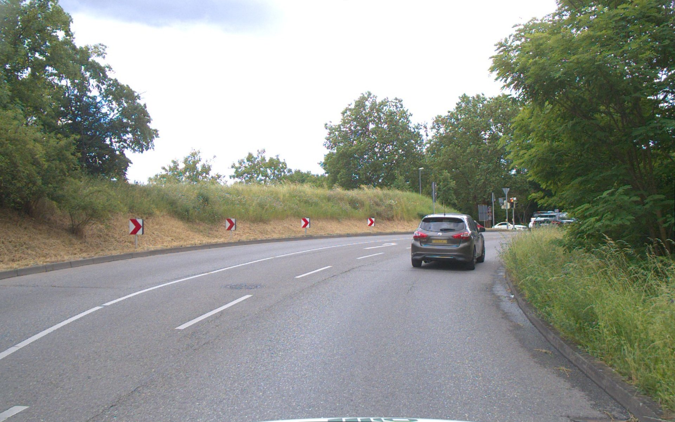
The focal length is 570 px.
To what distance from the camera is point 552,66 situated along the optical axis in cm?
815

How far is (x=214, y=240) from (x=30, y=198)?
31.1 ft

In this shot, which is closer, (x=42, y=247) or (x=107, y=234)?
(x=42, y=247)

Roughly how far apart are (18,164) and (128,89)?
37.4 feet

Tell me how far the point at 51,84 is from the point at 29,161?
11.9 metres

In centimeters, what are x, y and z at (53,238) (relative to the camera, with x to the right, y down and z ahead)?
(-884, 90, 1734)

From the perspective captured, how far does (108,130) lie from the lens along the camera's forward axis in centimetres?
2641

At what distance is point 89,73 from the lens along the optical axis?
25002 mm

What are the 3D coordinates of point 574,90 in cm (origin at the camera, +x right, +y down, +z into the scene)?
(370, -178, 906)

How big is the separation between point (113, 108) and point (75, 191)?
9.51 m

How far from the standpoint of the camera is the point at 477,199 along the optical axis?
260 ft

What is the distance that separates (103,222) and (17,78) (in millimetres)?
5507

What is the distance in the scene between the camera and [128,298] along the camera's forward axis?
9.72 metres

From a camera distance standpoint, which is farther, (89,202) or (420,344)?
(89,202)

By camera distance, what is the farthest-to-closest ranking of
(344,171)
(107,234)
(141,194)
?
(344,171)
(141,194)
(107,234)

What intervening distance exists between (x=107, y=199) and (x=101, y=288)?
1199 centimetres

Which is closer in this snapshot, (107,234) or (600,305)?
(600,305)

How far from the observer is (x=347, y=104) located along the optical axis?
7570cm

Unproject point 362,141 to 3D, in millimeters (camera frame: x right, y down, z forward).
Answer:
(2462, -8043, 72560)

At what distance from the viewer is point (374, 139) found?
71.7 metres

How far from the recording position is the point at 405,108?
75.1 meters

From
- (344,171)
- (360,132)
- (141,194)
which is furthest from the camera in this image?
(360,132)

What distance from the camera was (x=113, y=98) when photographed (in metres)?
27.2
